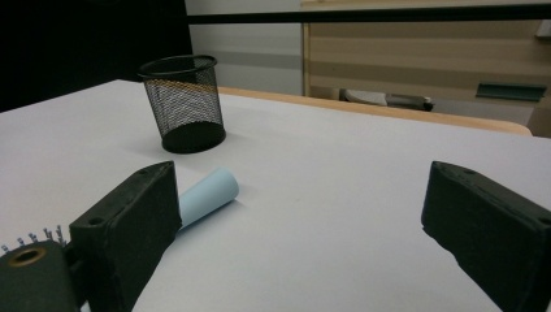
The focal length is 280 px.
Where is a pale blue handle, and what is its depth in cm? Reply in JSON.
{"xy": [215, 191], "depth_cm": 23.5}
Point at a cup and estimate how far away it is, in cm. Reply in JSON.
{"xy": [178, 77], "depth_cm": 29.3}
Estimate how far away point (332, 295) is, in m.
0.170
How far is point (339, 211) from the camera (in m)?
0.235
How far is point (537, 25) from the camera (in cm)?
101.0
